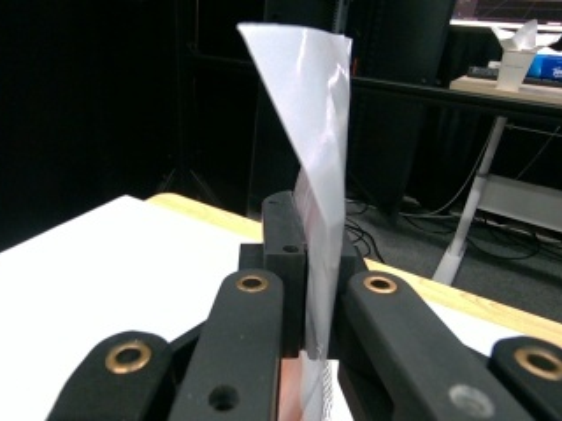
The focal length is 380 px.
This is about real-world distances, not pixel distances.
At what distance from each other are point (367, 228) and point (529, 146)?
2.368ft

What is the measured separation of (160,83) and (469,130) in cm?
134.1

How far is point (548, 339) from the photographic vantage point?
372 mm

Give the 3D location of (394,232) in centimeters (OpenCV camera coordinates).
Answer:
(53.3, 10.4, 183.9)

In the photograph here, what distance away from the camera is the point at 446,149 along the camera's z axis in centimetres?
181.6

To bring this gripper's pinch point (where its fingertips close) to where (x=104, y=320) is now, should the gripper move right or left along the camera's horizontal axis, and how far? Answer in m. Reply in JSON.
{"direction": "left", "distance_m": 0.162}

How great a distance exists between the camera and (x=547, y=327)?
0.393 metres

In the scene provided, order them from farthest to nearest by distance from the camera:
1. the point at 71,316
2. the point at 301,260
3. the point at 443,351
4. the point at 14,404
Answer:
the point at 71,316 → the point at 14,404 → the point at 301,260 → the point at 443,351

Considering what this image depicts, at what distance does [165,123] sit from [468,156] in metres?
1.343

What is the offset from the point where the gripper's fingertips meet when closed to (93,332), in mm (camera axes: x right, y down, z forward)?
(-165, 99, 208)

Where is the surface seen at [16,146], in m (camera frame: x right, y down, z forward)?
(-0.735, -0.178, 1.016)

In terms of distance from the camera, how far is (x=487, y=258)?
1706 mm

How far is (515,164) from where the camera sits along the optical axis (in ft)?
5.171

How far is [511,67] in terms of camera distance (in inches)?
39.01

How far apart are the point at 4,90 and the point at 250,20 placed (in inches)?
29.62

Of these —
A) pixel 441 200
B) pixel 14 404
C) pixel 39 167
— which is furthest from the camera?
pixel 441 200

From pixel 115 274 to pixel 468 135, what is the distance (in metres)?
1.747

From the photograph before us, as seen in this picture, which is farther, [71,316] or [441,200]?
[441,200]

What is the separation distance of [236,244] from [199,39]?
112.4cm

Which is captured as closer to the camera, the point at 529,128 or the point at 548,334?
the point at 548,334

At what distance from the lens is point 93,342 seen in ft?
1.020

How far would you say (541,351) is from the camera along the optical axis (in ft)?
0.196

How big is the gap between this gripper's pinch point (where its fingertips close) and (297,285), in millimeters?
32

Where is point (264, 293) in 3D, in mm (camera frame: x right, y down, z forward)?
(-3, 15, 71)

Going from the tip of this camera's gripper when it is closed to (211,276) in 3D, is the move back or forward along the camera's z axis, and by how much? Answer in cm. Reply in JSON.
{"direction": "forward", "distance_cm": 28.6}

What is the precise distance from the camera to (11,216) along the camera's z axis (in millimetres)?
1058

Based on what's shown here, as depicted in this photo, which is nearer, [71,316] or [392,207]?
[71,316]
